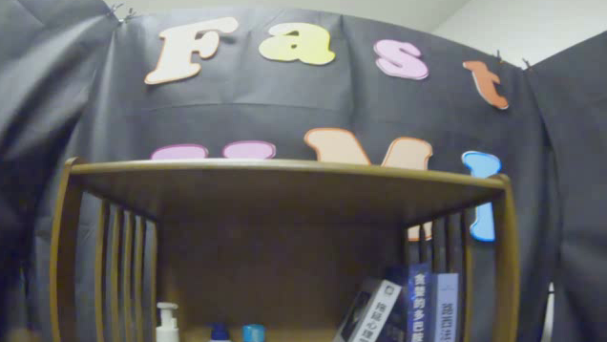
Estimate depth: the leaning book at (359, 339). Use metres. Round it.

Approximately 0.42 m

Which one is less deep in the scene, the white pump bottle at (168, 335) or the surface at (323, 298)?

The white pump bottle at (168, 335)

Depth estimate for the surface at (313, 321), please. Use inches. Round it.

Approximately 23 in

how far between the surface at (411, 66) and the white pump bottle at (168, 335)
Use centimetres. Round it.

Approximately 124 cm

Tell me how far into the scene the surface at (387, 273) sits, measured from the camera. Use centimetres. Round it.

Approximately 53 cm

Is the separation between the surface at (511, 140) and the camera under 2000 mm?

Yep

